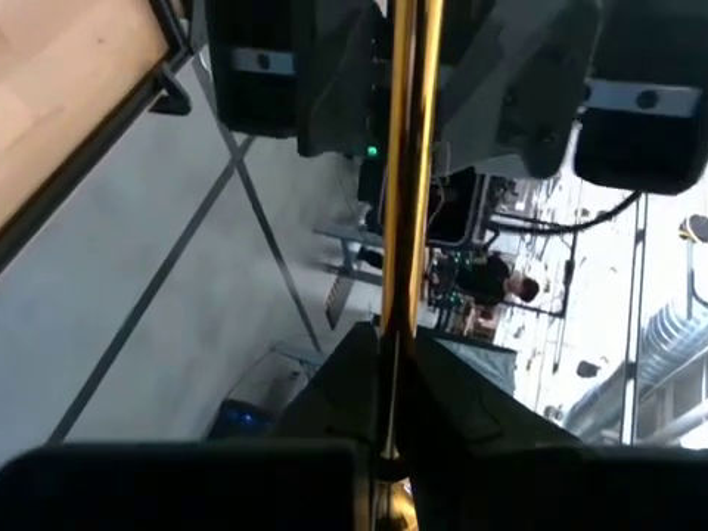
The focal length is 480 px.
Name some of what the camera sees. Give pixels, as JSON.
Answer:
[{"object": "thin stem", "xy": [388, 319]}]

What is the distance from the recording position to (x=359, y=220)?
428.1cm

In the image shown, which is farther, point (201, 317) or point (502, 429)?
point (201, 317)

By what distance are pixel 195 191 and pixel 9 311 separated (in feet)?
3.028

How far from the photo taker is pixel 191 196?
6.877 feet

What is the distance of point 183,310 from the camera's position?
7.343ft

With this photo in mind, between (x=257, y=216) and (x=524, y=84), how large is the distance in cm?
261.8

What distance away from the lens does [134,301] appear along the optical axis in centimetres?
190.6

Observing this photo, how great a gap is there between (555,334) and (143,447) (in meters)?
4.660

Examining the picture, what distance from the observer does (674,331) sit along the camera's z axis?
12.005 ft

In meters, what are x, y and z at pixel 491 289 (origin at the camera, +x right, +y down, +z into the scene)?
(1.193, 0.210, 4.185)

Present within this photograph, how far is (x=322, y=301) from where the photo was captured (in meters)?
4.035

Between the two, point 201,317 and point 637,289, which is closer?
point 201,317

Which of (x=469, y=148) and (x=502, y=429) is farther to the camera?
(x=469, y=148)

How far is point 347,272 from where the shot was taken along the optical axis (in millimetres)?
4164

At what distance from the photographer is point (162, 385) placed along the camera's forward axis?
7.275 ft

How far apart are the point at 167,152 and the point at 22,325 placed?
820mm

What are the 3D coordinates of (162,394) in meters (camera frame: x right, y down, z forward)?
(-0.899, 0.606, 2.232)
